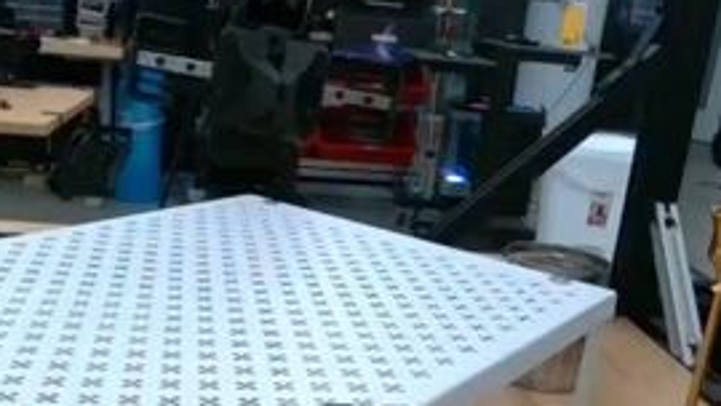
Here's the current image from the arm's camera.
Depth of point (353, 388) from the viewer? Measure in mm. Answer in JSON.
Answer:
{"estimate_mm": 259}
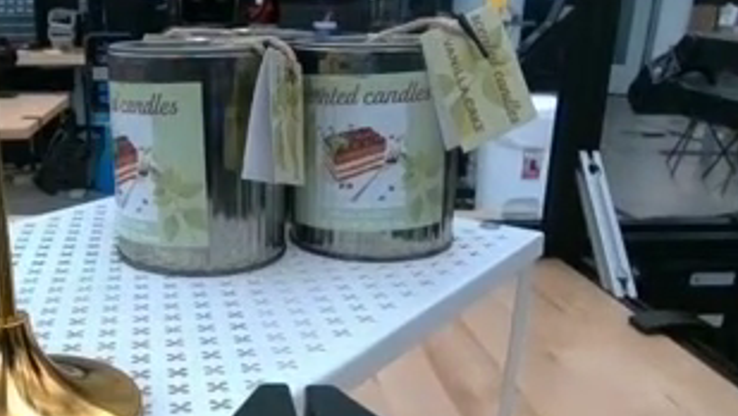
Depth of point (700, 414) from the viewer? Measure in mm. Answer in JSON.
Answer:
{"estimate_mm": 520}
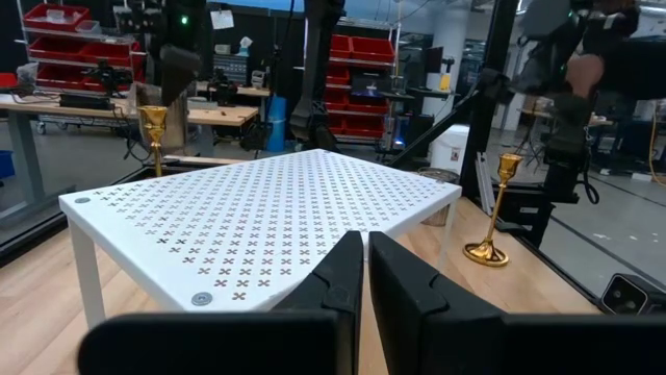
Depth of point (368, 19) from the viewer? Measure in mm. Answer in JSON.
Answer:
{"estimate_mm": 3595}
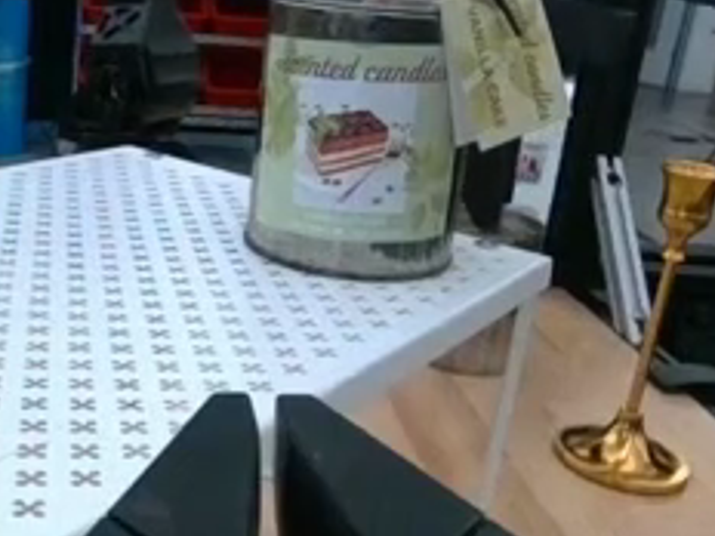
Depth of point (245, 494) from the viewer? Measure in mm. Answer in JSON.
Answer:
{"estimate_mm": 80}
